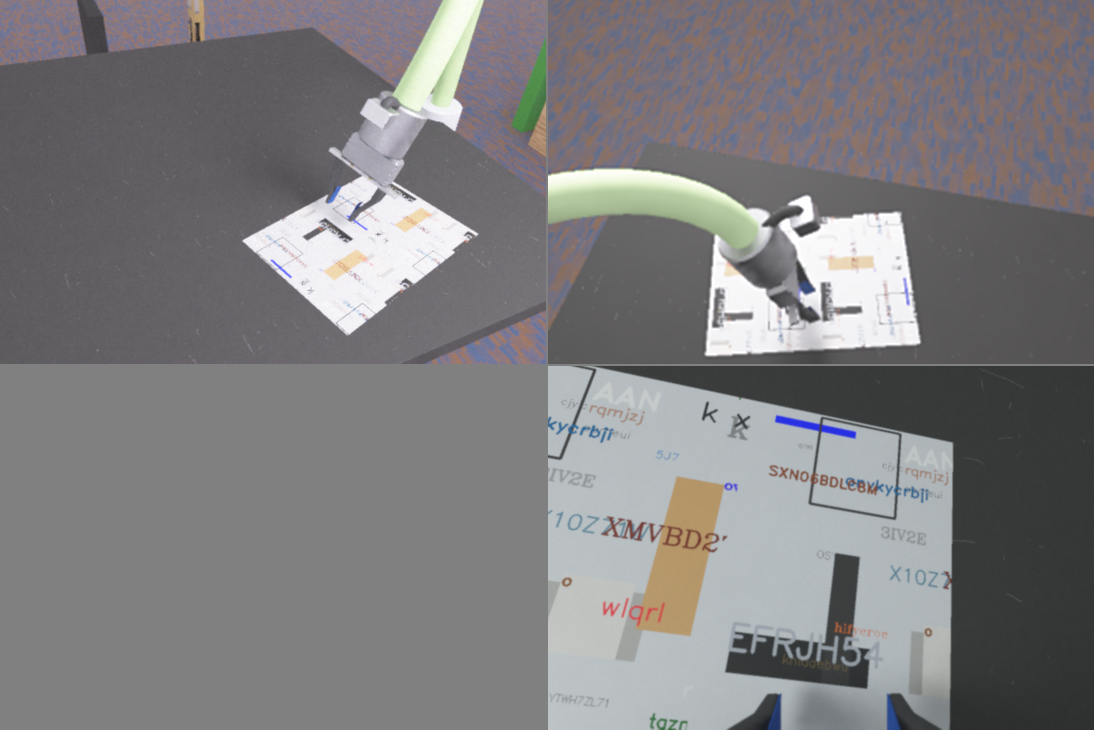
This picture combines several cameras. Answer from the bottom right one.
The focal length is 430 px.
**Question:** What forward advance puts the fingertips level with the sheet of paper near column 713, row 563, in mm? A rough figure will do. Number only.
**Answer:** 32

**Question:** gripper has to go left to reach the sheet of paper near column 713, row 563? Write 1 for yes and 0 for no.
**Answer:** 1

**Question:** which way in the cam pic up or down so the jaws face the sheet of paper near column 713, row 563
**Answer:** up

